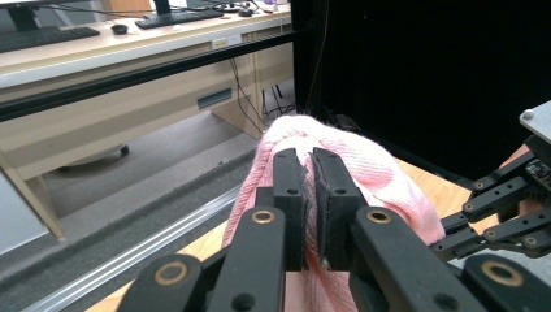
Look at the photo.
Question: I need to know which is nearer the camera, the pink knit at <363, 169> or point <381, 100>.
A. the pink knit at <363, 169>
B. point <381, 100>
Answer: A

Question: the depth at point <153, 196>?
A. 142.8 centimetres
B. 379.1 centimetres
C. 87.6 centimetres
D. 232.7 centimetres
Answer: A

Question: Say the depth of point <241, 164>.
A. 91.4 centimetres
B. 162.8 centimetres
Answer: B

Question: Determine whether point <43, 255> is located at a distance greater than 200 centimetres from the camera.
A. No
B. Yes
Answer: A

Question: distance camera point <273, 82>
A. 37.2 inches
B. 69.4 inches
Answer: B

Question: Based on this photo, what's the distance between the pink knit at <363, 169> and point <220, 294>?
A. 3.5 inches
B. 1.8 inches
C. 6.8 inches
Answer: A

